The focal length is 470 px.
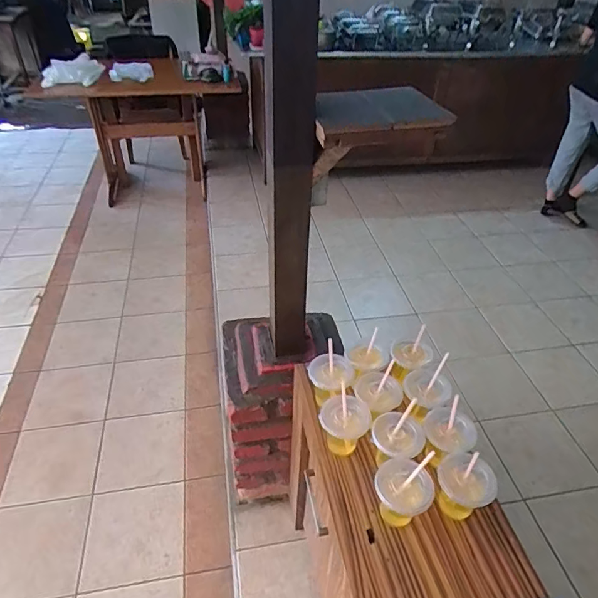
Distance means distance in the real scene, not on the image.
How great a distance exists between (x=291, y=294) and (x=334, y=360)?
0.786 feet

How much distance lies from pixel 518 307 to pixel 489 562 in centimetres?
157.3

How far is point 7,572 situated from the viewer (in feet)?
4.289

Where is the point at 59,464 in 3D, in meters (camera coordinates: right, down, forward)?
(-0.823, 0.571, 1.601)

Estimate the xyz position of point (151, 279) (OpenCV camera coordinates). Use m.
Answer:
(-0.752, -0.101, 2.369)

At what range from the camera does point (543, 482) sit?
4.848 feet

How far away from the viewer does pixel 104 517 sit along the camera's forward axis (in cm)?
146.4

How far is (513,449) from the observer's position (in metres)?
1.557

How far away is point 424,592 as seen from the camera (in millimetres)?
726

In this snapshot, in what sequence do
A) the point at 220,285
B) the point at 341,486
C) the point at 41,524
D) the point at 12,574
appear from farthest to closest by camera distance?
the point at 220,285 → the point at 41,524 → the point at 12,574 → the point at 341,486

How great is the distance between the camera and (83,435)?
167.9 centimetres

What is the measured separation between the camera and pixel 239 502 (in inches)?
55.41

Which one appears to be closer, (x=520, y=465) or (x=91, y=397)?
(x=520, y=465)

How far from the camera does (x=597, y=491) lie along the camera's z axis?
145.4 cm

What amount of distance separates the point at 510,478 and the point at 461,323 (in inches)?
28.90

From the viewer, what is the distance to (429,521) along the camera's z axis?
2.588ft

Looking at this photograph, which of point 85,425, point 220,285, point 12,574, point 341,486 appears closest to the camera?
point 341,486

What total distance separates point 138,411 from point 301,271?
104.4 cm

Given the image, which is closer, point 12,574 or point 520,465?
point 12,574

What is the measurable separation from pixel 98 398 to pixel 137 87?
158.3 cm

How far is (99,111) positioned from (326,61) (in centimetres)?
123.6

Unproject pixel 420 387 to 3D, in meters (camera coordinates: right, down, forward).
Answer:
(0.238, 0.173, 0.909)

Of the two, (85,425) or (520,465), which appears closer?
(520,465)
